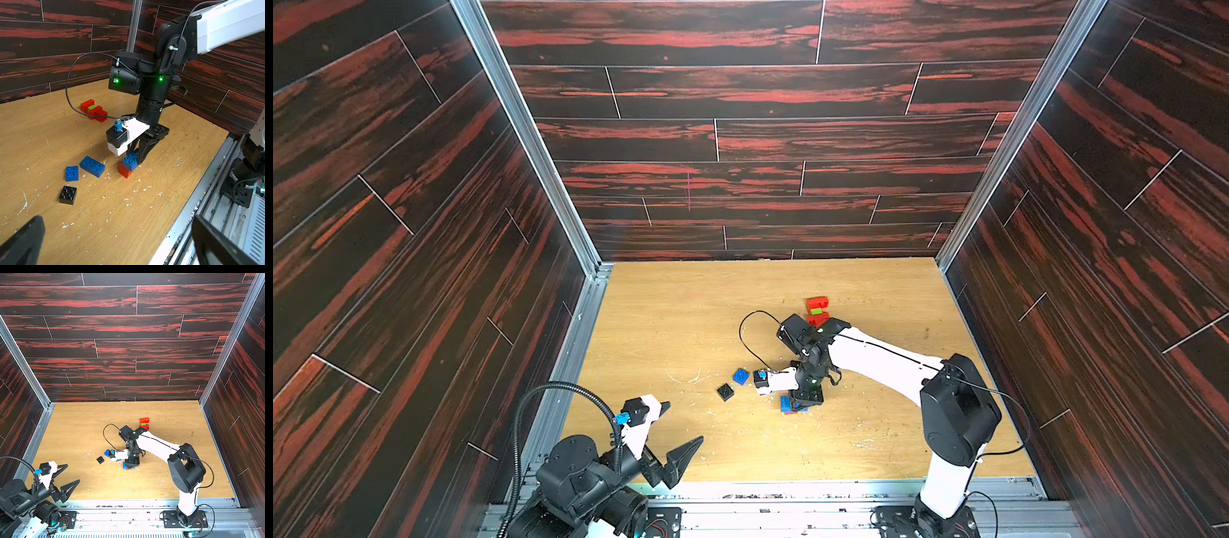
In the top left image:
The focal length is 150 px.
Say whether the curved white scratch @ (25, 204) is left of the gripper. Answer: Yes.
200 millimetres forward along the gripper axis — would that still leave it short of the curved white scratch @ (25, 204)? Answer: No.
